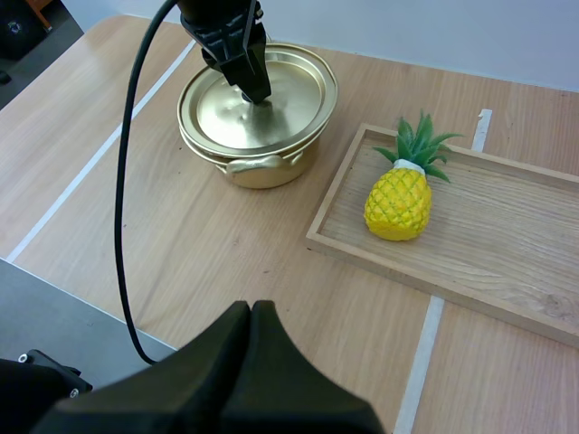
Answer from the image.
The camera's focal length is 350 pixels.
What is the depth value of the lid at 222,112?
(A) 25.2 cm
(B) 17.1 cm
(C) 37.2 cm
(C)
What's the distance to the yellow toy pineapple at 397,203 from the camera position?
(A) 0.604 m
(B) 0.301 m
(B)
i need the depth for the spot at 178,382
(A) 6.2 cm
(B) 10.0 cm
(A)
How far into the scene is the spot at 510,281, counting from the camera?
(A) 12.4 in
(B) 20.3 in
(A)
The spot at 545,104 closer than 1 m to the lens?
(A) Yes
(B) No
(A)
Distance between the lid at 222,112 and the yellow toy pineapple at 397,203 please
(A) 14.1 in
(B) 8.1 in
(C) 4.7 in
(B)
